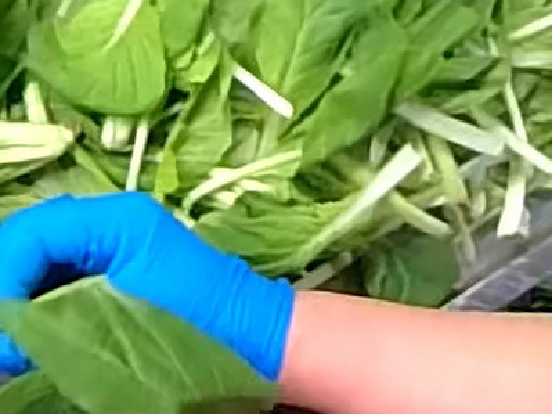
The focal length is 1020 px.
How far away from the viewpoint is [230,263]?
0.413 m

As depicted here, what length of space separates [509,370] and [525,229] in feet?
0.803

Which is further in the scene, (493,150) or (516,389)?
(493,150)

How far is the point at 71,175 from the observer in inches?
21.64

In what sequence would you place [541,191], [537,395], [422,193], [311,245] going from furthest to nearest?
[541,191], [422,193], [311,245], [537,395]

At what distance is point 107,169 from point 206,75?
77 millimetres

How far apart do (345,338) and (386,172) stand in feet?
0.545

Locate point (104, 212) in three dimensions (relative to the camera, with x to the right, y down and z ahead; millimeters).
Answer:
(-67, 2, 394)

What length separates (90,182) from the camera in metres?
0.547

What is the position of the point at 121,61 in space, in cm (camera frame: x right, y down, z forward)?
(-8.1, -7.6, 53.5)

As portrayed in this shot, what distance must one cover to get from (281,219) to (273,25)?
9.7 centimetres

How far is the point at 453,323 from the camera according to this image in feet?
1.343

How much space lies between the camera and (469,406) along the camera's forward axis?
1.318ft

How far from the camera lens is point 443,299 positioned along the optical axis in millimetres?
615

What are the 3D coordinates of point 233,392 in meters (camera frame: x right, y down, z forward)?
(-0.015, 0.065, 0.356)

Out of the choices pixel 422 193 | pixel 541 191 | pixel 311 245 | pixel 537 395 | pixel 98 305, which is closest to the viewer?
pixel 98 305

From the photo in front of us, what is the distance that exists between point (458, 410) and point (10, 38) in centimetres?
30.0

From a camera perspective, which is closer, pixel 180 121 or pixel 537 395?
pixel 537 395

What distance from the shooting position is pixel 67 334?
0.341m

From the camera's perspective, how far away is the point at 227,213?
54.4cm

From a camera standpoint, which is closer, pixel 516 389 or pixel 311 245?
pixel 516 389

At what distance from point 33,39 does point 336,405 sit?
0.868 ft

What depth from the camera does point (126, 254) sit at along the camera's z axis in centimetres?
39.6
